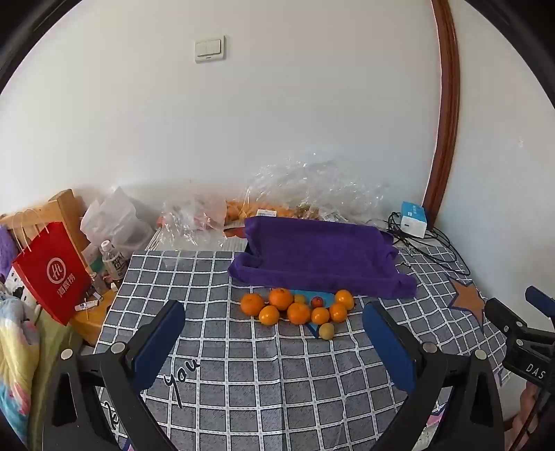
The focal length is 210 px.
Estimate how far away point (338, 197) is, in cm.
60.5
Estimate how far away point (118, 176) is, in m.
0.59
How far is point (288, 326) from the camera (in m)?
0.34
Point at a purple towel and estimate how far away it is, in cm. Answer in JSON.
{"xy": [295, 254], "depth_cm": 48.7}
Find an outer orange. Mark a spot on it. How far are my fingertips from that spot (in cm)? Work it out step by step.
Where the fingertips would meet: pixel (273, 296), depth ≈ 13.1 cm
Outer orange: pixel (280, 298), depth ≈ 34.9 cm
Ahead = object depth - fingertip depth = 34.9 - 13.1 = 21.8 cm
Right of the fingertips ≈ 1.1 cm
Down from the fingertips ≈ 6.2 cm
Straight-line distance = sqrt(ahead^2 + right^2 + down^2) = sqrt(21.8^2 + 1.1^2 + 6.2^2) = 22.7 cm
